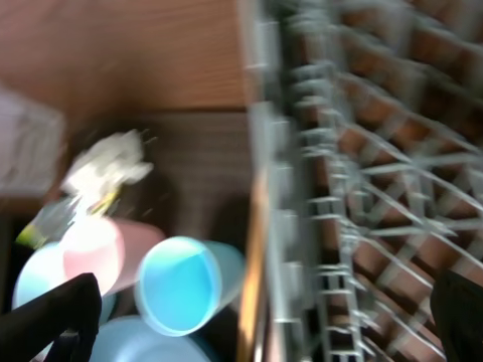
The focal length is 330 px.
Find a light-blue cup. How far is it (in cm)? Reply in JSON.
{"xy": [191, 269], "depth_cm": 32.5}
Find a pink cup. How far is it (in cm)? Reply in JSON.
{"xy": [106, 244], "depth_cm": 30.8}
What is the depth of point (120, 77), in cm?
43.6
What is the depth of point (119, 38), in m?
0.447
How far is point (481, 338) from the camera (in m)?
0.072
